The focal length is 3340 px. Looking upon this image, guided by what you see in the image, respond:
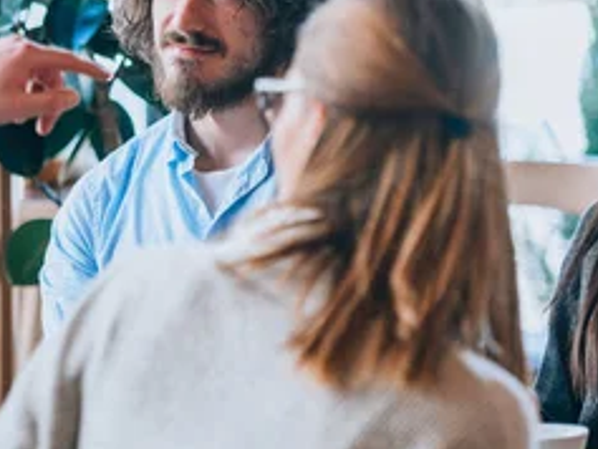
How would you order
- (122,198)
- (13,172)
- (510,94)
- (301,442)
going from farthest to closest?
(510,94)
(13,172)
(122,198)
(301,442)

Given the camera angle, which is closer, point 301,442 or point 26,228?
point 301,442

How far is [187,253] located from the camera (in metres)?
2.65

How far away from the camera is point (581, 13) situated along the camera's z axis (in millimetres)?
7908

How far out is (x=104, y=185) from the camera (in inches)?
184

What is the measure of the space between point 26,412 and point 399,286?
1.06 ft

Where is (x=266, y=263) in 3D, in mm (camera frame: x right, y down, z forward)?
(-25, 30, 2589)

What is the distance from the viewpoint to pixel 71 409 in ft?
8.65

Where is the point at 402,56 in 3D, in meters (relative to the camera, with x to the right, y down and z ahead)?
(0.08, -0.13, 2.59)

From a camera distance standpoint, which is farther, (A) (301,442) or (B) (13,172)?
(B) (13,172)

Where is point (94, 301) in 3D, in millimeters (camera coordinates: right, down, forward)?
(-162, 61, 2653)

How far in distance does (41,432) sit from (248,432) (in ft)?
0.62

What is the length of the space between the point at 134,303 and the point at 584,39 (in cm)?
537

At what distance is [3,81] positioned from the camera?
10.7 ft

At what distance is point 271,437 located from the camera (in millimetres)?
2522

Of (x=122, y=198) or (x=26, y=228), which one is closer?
(x=122, y=198)

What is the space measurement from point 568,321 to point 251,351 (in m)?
1.85

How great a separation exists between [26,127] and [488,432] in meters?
3.58

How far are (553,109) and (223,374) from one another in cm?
547

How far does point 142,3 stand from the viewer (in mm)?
4952

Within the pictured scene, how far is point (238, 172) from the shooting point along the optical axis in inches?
177

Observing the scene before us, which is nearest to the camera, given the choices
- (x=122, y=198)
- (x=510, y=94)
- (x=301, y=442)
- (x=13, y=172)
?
(x=301, y=442)

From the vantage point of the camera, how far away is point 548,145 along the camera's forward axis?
7.99 m
